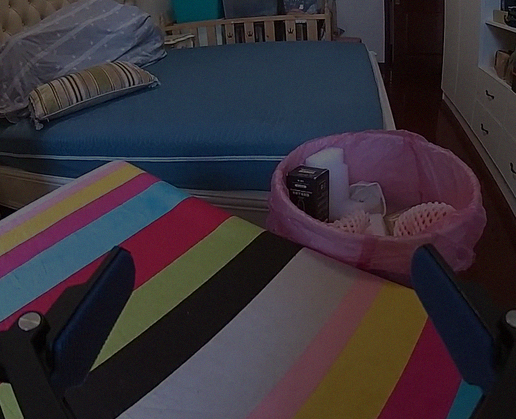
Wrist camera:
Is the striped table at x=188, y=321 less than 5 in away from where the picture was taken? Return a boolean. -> false
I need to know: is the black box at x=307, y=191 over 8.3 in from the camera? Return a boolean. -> true
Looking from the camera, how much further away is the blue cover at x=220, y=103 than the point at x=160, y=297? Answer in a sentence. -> I'd say 30.8 in.
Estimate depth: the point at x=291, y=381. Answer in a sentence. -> The point at x=291, y=381 sits about 8.0 in away.
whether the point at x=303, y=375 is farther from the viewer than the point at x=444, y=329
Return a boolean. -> true
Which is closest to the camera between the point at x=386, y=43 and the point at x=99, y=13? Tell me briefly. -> The point at x=99, y=13, it seems.
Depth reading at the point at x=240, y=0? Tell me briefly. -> 110.1 in from the camera.
